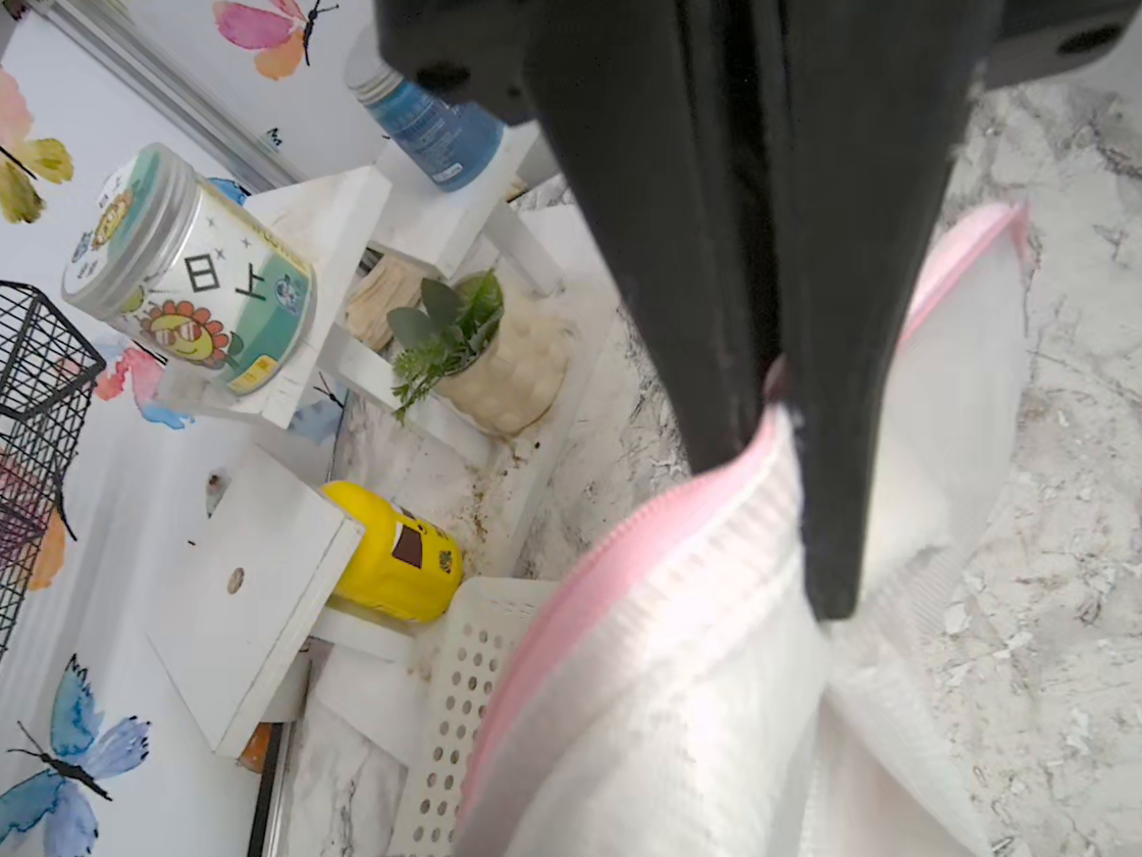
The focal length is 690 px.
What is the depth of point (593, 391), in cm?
55.5
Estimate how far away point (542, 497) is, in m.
0.546
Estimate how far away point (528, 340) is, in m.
0.518
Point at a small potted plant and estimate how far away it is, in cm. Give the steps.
Location: (487, 355)
Endpoints: (474, 274), (486, 432)
Size in pixels = sqrt((486 - 474)^2 + (432 - 274)^2) = 158 px
Real size ≈ 11.8 cm
Depth = focal length * real size / size in pixels = 690 * 11.8 / 158 = 51.5 cm
